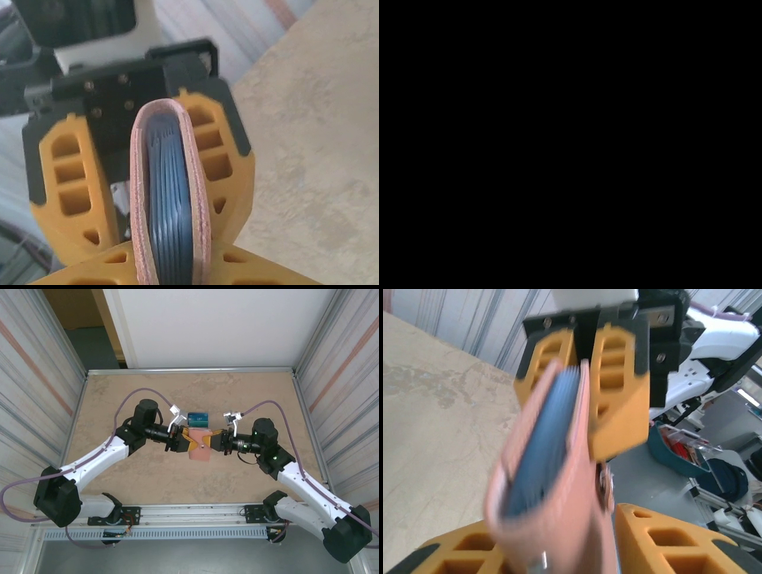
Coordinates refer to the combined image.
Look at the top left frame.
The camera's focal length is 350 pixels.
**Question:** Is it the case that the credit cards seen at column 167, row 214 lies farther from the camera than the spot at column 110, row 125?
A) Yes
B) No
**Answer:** B)

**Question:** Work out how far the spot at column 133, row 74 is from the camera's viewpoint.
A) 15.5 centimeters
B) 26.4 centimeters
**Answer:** A)

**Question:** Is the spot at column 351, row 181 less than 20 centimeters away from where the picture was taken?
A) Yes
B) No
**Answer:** B)

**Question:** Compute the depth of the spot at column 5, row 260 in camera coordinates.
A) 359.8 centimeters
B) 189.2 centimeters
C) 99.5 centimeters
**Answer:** C)

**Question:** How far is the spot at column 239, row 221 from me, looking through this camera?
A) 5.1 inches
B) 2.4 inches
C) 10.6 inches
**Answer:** A)

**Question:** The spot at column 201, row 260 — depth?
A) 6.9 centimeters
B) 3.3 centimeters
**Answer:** A)

